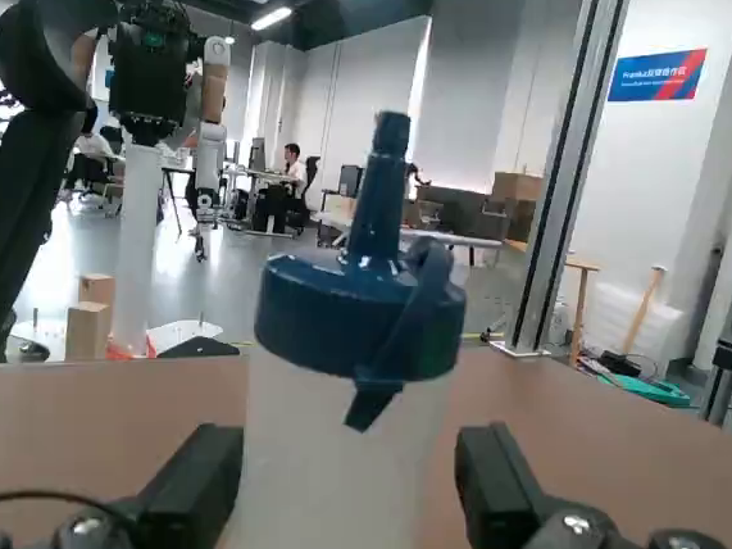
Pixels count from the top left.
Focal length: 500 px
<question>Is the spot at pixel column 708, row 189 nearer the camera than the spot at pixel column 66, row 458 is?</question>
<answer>no</answer>
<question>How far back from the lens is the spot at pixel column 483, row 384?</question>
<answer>1.7 feet</answer>
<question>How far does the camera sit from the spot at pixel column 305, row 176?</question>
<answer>20.9 feet</answer>
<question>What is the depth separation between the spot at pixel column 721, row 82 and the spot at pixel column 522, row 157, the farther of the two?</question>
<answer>6.0 feet</answer>
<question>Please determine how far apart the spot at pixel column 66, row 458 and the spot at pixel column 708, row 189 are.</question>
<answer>11.8 feet</answer>
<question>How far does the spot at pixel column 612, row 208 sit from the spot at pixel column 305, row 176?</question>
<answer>13.0 feet</answer>
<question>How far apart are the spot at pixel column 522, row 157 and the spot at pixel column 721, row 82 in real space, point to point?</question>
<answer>6.3 feet</answer>
